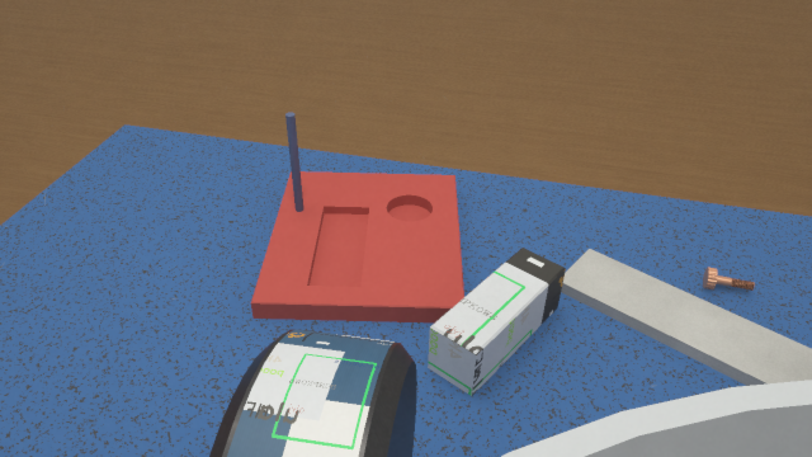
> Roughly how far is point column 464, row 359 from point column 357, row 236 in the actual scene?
Roughly 4 inches.
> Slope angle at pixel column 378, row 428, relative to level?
Roughly 45 deg.
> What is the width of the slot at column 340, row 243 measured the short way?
Roughly 1 inch.
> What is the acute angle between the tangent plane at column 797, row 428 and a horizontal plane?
Roughly 90 deg.
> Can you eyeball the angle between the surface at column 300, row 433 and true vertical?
Roughly 76 deg.
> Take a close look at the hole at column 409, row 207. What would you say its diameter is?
Roughly 1 inch.
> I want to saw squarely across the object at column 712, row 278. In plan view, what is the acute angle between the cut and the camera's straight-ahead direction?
Roughly 16 deg.
